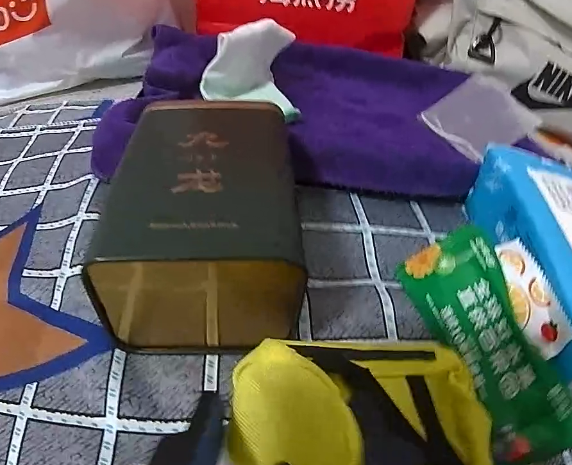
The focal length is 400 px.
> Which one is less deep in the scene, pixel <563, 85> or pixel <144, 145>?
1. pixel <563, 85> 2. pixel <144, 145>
2.
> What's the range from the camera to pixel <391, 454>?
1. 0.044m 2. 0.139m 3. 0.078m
3.
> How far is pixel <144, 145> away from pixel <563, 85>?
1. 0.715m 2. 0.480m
2.
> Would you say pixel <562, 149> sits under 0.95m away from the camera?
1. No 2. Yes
2.
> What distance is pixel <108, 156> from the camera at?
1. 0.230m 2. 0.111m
1.
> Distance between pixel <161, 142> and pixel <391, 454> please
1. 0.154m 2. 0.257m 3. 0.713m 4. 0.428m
1.
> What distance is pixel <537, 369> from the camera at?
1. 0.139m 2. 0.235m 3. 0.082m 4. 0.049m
1.
